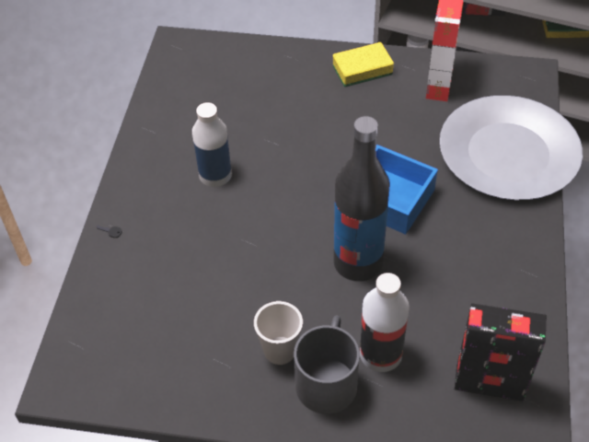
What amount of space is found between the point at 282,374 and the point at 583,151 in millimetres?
1444

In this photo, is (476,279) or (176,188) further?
(176,188)

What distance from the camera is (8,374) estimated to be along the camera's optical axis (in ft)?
6.821

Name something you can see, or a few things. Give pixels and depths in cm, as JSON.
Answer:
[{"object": "bottle", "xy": [361, 207], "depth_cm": 125.5}]

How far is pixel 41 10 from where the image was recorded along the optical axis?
9.417 ft

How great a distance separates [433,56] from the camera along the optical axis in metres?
1.555

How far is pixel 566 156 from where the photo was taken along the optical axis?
1.526 meters

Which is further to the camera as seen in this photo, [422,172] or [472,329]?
[422,172]

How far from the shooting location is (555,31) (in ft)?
7.512

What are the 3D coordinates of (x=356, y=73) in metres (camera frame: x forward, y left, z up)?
(1.638, -0.111, 0.263)

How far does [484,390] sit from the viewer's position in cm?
126.4

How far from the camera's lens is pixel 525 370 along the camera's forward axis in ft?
3.942

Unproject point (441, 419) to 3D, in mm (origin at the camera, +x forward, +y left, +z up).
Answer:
(1253, -200, -270)

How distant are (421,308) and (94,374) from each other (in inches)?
19.05

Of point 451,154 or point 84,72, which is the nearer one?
point 451,154

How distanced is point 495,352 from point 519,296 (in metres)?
0.213

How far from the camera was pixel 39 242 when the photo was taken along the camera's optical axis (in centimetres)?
230.8

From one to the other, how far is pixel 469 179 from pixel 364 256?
26.5 cm
